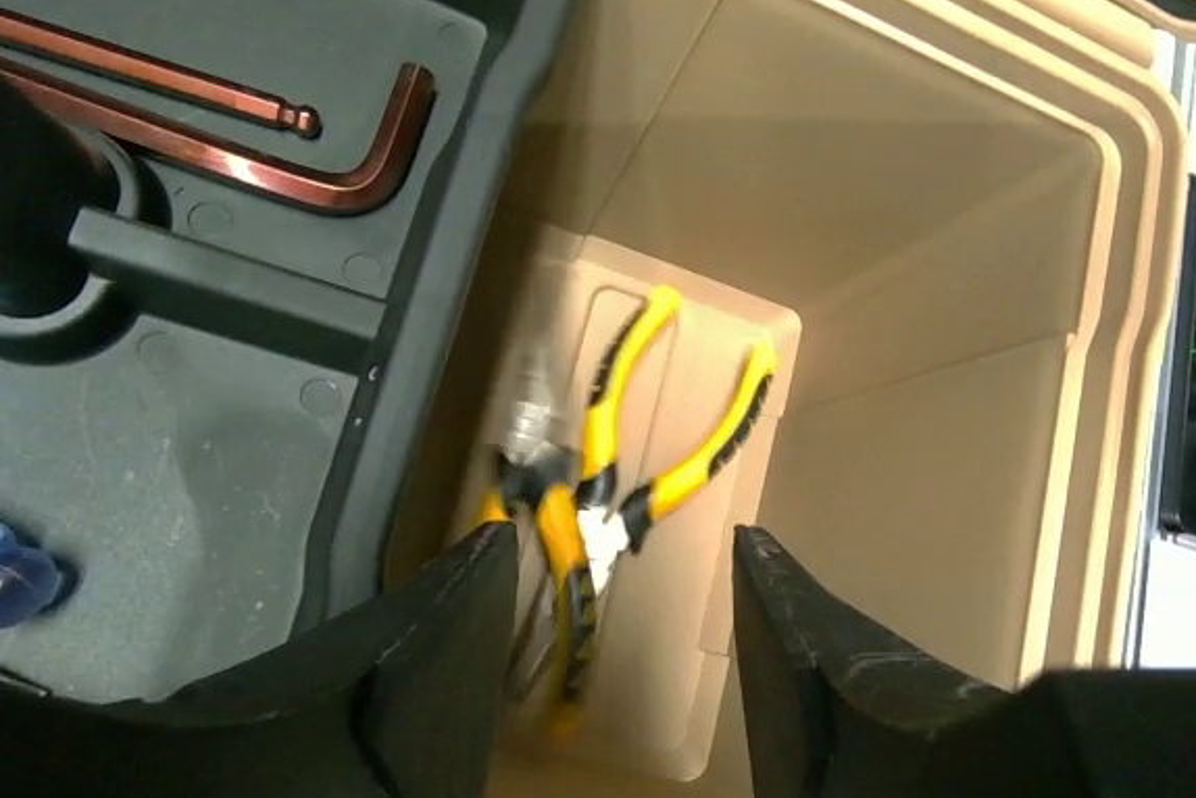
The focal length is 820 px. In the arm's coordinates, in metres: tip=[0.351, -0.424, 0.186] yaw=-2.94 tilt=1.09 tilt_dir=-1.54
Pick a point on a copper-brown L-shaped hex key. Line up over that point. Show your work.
Copper-brown L-shaped hex key: pixel (349, 192)
Spot straight below the gripper: (571, 554)
Gap right in the image ≈ -0.054 m
Gap up in the image ≈ 0.077 m
Image right, in the arm's axes = (cos(yaw), sin(yaw)) = (cos(-2.94), sin(-2.94)) = (-0.980, -0.200)
Image up, in the arm's axes = (-sin(yaw), cos(yaw)) = (0.200, -0.980)
Move = gap right × image right + gap up × image up = -0.054 × (-0.980, -0.200) + 0.077 × (0.200, -0.980) = (0.068, -0.065) m
Target = tip + move = (0.351, -0.424) + (0.068, -0.065) = (0.419, -0.489) m
Length of the move = √(0.068² + (-0.065)²) = 0.094 m
Lined up already (within 0.02 m)? 0.094 ≥ 0.02, so no
